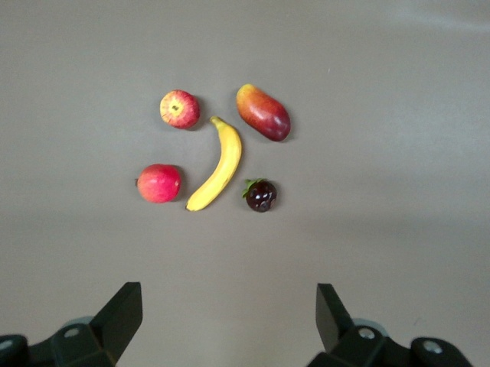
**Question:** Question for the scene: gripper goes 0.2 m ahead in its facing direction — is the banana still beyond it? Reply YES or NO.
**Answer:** YES

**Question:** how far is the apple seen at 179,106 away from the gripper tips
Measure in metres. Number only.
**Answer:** 0.433

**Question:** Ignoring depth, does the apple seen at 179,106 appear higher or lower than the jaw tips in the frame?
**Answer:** higher

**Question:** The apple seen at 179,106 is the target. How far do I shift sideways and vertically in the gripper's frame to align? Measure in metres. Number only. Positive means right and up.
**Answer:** [-0.112, 0.173]

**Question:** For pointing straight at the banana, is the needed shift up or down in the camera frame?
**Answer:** up

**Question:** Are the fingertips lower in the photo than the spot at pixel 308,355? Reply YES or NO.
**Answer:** NO

